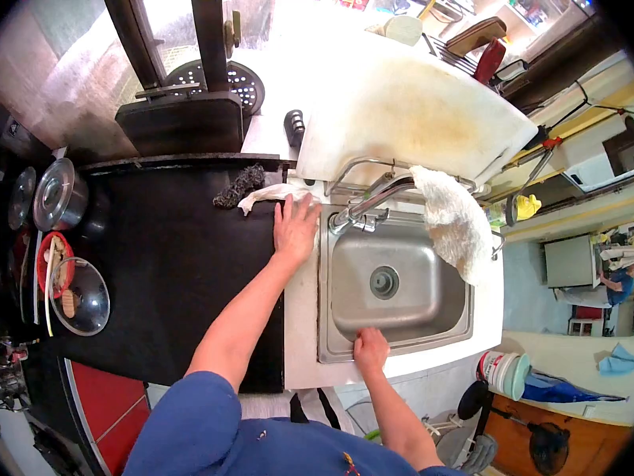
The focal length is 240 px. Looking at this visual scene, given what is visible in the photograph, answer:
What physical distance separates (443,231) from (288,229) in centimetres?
30.6

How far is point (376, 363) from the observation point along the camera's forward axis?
49.3 cm

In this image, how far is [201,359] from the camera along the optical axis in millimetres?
278

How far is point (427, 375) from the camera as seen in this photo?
1348mm

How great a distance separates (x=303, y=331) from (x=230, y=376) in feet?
0.913

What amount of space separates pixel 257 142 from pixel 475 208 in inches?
20.28

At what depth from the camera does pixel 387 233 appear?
0.789 meters

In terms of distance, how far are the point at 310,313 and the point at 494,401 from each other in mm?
2423

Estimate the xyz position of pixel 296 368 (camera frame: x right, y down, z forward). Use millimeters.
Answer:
(-46, 301, 505)

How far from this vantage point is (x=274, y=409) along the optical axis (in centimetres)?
44.3

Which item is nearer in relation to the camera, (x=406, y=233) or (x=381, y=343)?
(x=381, y=343)

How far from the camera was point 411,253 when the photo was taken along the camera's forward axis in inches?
31.56

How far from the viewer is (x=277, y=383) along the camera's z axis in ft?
1.781

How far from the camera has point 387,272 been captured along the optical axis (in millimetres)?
788

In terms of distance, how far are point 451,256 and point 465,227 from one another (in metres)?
0.059

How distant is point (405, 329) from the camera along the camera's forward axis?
730mm

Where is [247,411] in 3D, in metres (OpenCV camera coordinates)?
(-0.149, 0.376, 0.416)

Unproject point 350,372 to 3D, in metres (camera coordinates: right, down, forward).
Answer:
(0.085, 0.329, 0.533)

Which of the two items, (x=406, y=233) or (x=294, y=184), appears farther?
(x=406, y=233)

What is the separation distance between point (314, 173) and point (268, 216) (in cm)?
15.5
